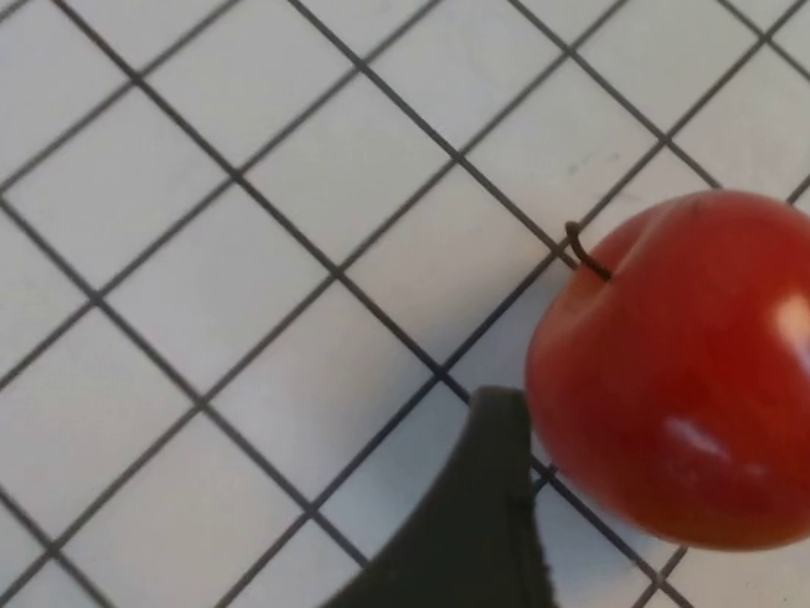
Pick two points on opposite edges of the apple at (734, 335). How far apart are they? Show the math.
Actual size ≈ 6.4 cm
Endpoints: (662, 537), (782, 204)
Size in the image = sqrt((782 - 662)^2 + (537 - 204)^2) = 354 px
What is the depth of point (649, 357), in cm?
14.8
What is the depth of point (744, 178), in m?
0.245
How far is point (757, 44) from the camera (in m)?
0.255
